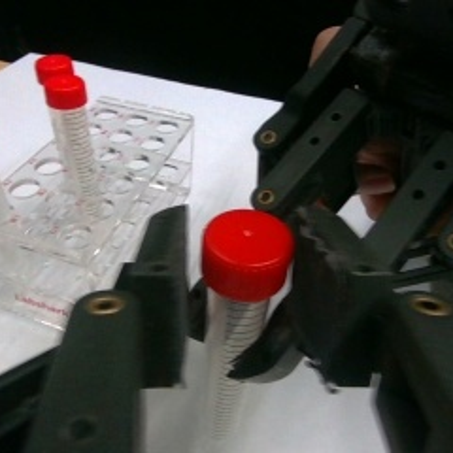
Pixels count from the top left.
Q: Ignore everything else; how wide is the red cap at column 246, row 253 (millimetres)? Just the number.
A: 18
